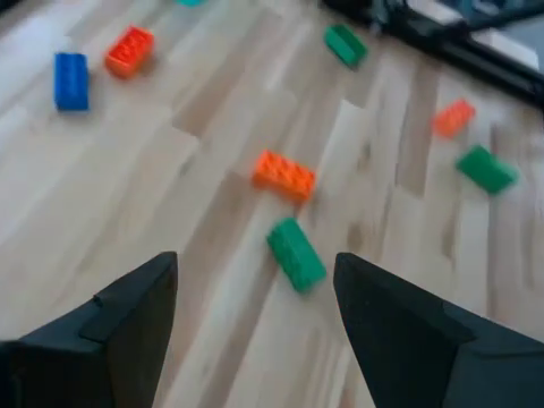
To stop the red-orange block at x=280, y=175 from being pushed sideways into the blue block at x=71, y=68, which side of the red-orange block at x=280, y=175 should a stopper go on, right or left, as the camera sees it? left
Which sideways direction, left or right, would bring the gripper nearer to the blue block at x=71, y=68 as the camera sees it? left
